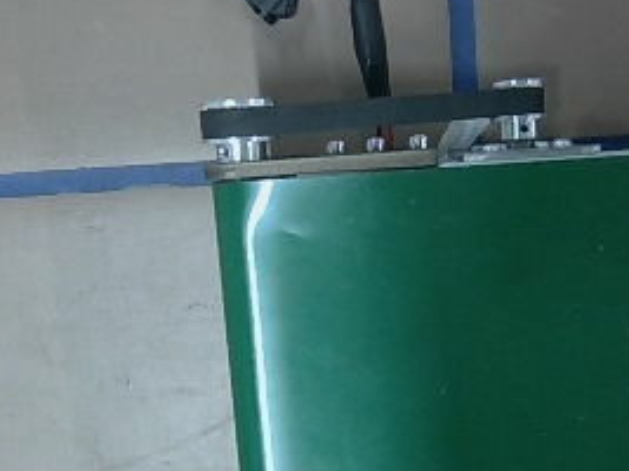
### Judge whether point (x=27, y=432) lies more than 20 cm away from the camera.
Yes.

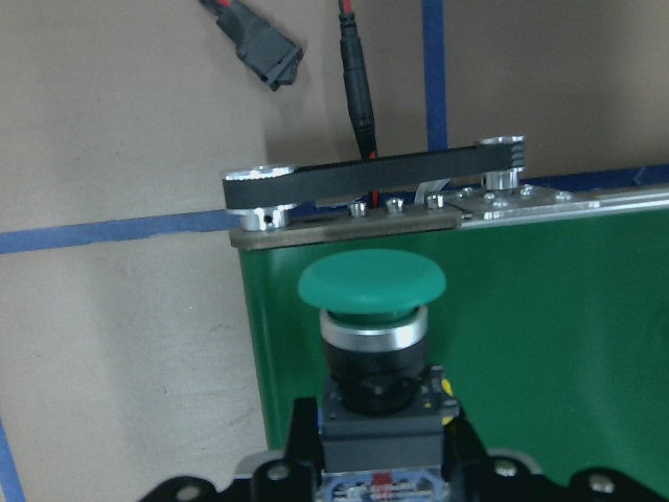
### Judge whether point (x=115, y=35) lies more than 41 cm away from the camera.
No.

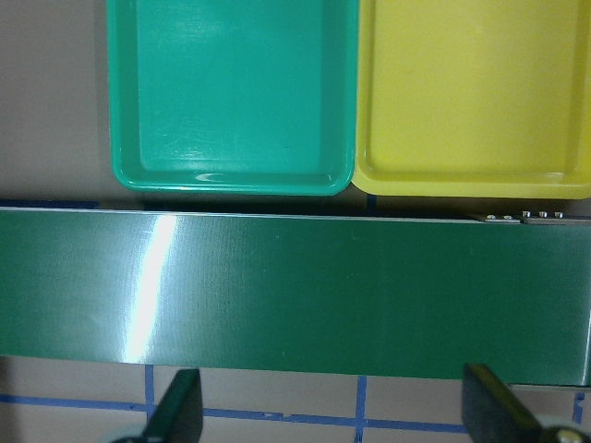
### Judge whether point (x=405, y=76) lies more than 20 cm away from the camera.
Yes.

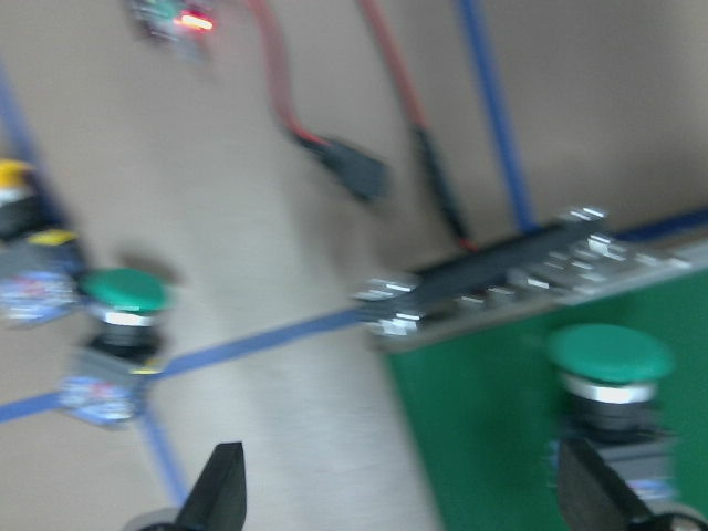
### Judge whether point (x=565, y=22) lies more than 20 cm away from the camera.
Yes.

